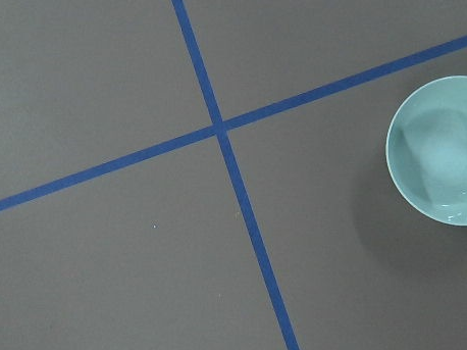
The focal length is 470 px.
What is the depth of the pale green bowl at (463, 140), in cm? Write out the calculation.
Actual size ≈ 12.5 cm
Edge pixels: (463, 76), (463, 225)
Apparent size = 225 - 76 = 149 px
Depth = focal length × actual size / apparent size = 470 × 12.5 / 149 = 39.4 cm
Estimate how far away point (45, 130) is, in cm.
46.1
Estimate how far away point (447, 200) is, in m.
0.425
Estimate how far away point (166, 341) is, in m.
0.438
